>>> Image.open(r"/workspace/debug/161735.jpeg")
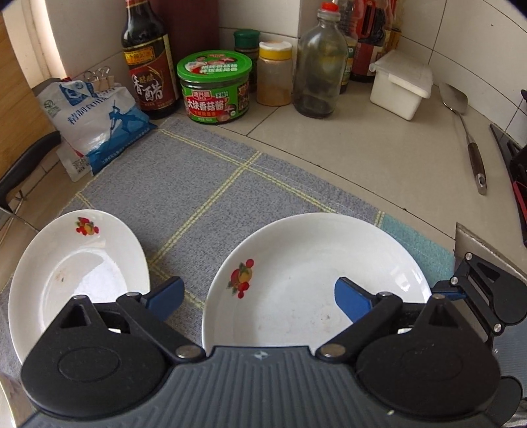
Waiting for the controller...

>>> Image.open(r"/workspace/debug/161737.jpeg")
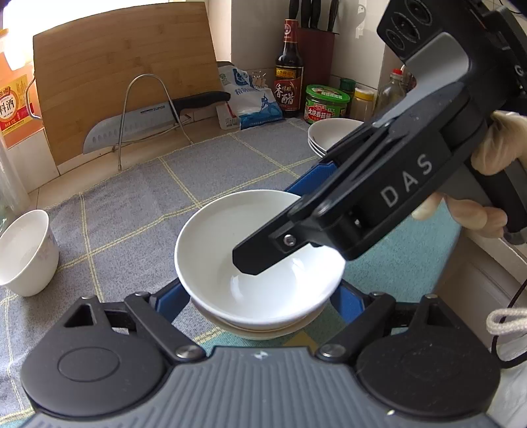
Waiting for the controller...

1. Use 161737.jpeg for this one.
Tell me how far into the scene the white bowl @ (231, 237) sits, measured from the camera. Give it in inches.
Roughly 7.1 inches from the viewpoint.
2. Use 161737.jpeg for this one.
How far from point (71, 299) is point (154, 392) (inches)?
Estimated: 9.3 inches.
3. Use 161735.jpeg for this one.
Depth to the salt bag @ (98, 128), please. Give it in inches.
The salt bag @ (98, 128) sits about 9.8 inches away.
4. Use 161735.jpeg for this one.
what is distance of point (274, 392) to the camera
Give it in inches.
It's about 1.8 inches away.
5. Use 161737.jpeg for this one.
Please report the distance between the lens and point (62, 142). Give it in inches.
11.2 inches.
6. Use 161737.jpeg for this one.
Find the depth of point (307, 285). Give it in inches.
I'd say 6.1 inches.
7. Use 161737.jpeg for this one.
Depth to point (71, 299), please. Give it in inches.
Approximately 7.6 inches.
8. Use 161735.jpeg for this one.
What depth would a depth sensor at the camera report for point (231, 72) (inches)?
Close to 10.4 inches.
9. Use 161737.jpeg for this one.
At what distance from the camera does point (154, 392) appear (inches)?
Maybe 1.7 inches.
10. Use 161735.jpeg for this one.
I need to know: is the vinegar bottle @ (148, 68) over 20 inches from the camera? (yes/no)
No.
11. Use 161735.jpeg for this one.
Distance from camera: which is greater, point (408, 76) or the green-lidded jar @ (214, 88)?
I think point (408, 76).
